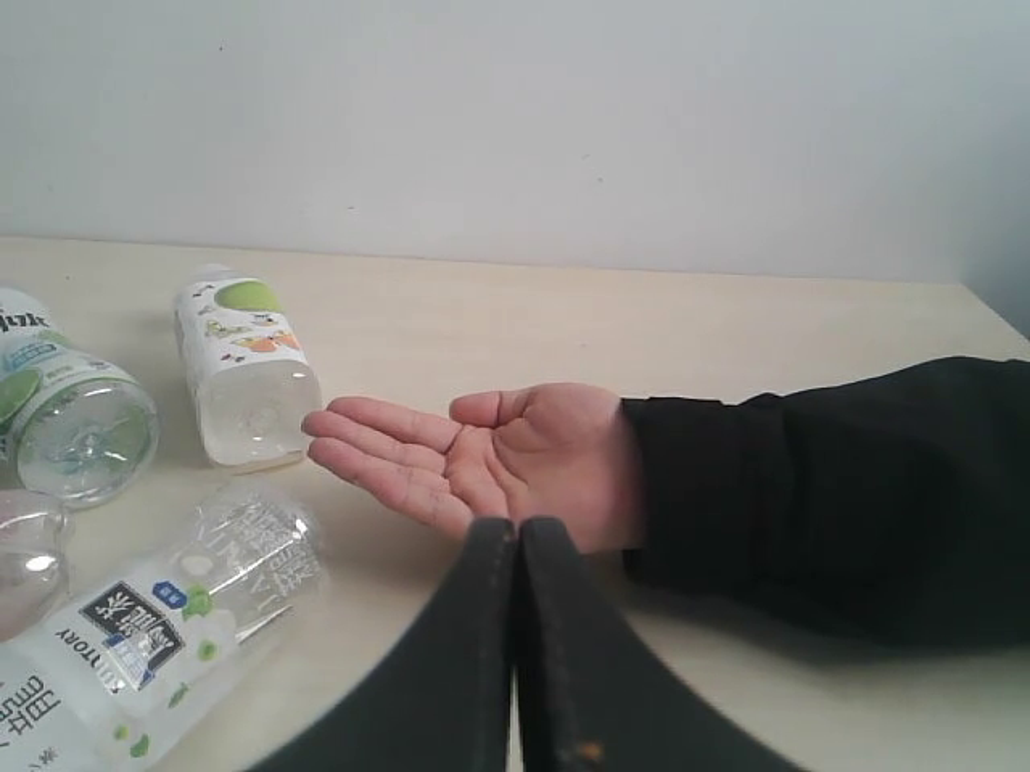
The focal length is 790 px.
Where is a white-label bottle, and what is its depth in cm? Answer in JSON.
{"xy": [242, 362], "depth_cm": 41.1}
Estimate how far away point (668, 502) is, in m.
0.318
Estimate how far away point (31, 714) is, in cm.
23.5
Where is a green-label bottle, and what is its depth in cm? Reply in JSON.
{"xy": [73, 427], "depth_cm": 38.0}
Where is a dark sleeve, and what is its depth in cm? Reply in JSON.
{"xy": [805, 483], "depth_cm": 31.3}
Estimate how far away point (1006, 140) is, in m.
0.630
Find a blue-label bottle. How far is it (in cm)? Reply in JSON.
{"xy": [147, 636], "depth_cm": 26.8}
